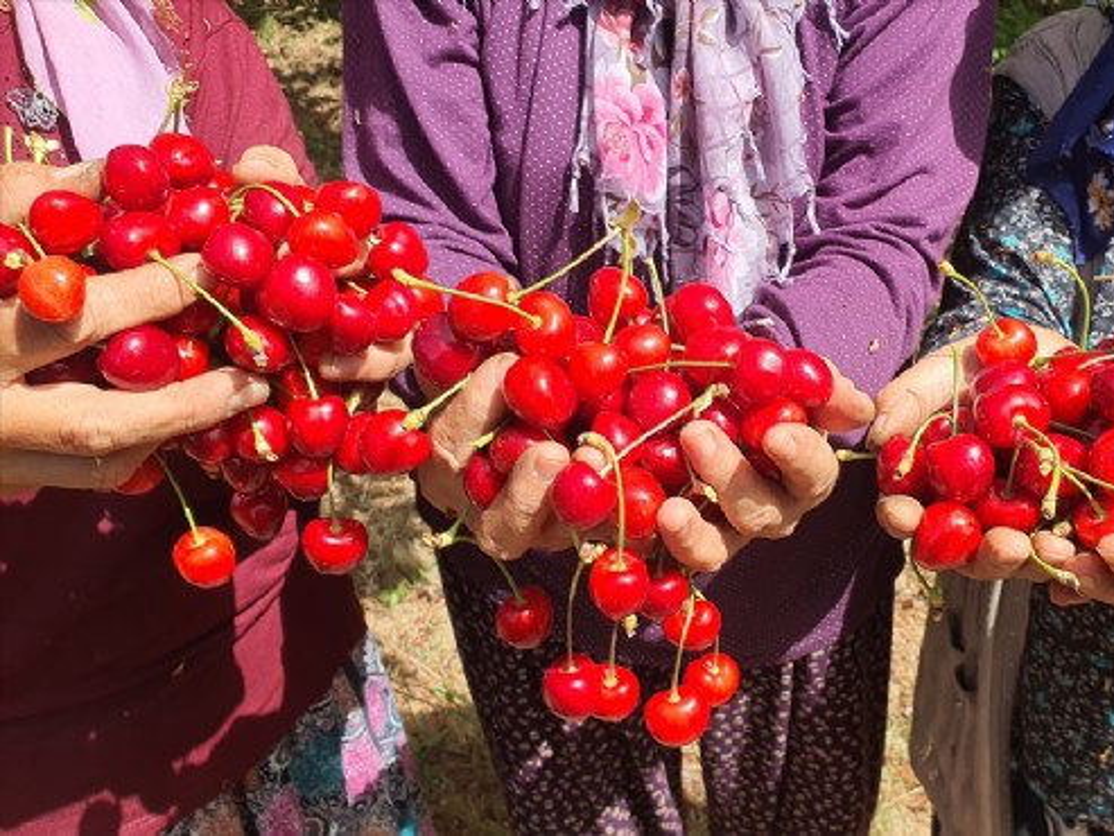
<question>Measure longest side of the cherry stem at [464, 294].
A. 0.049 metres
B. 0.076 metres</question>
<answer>A. 0.049 metres</answer>
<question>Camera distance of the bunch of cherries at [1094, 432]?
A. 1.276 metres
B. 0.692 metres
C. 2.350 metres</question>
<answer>B. 0.692 metres</answer>
